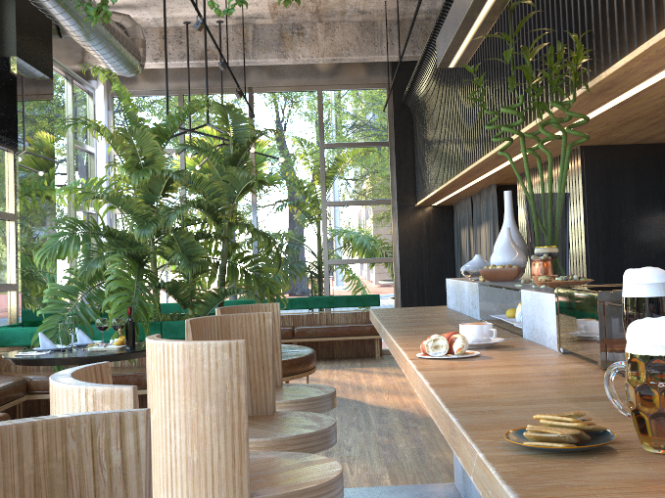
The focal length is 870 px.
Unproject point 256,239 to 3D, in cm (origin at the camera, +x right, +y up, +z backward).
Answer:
(-77, 10, -888)

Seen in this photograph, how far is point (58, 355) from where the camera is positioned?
19.7ft

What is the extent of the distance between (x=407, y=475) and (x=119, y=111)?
27.4 ft

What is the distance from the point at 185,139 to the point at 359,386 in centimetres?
486

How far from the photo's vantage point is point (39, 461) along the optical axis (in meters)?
1.16

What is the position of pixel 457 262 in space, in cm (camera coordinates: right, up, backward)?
(166, -18, -1142)

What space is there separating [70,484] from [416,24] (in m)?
10.7

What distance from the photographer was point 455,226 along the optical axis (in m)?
11.5

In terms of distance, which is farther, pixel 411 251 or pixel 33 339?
pixel 411 251

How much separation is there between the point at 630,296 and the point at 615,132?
4.14 meters

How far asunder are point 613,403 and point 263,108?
11.3 metres

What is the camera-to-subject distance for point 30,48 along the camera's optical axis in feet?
27.2

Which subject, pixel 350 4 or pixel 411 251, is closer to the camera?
pixel 350 4

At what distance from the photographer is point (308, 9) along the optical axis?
35.1 feet

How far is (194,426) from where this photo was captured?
7.49ft

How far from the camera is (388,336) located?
3057 mm

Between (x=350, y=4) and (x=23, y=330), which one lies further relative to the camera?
(x=350, y=4)

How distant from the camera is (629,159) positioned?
578 centimetres

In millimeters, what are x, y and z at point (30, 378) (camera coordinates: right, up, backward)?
(-2462, -1054, -7269)

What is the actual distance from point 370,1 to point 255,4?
139cm

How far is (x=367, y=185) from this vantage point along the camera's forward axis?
12137 millimetres

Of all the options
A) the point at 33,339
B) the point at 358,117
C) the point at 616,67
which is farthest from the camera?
the point at 358,117

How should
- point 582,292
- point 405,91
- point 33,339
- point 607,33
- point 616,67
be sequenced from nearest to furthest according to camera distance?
point 582,292
point 616,67
point 607,33
point 33,339
point 405,91
